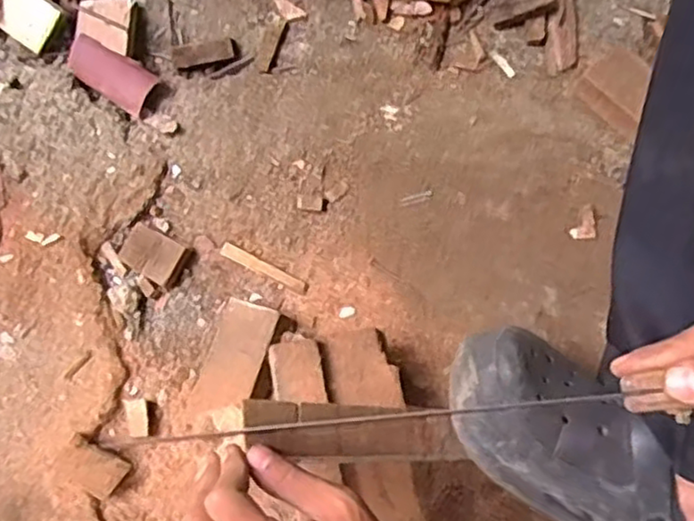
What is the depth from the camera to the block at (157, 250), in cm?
65.8
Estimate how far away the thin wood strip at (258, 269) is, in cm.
66.4
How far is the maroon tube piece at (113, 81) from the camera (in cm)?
69.4
